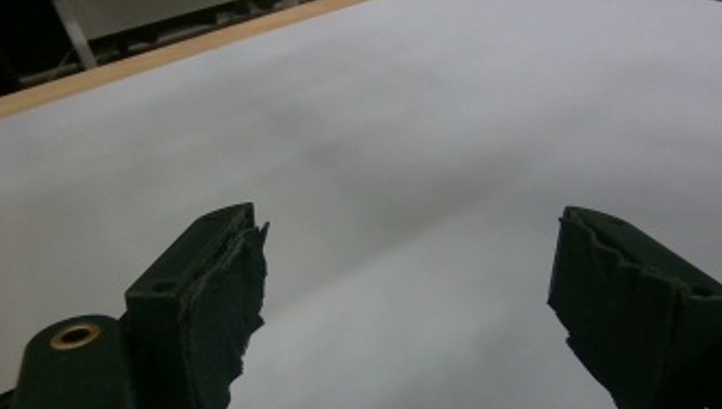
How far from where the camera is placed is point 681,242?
0.228 metres

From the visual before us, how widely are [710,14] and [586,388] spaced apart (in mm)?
419

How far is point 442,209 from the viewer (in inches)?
10.13

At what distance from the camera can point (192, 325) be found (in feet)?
0.229

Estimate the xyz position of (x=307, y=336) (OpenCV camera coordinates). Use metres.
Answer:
(-0.023, 0.057, 0.203)

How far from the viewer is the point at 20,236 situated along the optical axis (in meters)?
0.265

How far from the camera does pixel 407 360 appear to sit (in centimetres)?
19.1

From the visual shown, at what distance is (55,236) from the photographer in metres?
0.263

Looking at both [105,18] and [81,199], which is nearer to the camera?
[81,199]

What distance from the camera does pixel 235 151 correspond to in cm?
31.5

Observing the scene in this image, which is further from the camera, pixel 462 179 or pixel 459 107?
pixel 459 107

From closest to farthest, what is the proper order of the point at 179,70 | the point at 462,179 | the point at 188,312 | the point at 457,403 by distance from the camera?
1. the point at 188,312
2. the point at 457,403
3. the point at 462,179
4. the point at 179,70

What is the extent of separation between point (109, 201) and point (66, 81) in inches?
8.05

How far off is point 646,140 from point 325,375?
24.3 centimetres

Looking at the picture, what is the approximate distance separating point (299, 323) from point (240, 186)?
0.359ft

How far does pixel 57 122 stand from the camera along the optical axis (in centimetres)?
36.0

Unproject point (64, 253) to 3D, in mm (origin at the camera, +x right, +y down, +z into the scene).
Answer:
(-160, 26, 252)

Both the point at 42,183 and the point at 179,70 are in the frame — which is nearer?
the point at 42,183

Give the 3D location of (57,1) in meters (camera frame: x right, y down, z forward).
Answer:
(-0.937, -0.627, 1.476)

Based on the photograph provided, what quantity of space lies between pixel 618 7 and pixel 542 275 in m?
0.358

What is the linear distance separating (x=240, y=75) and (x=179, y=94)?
2.06 inches

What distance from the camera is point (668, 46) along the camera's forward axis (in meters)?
0.386

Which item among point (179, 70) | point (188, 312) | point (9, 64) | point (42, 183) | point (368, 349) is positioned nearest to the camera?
point (188, 312)
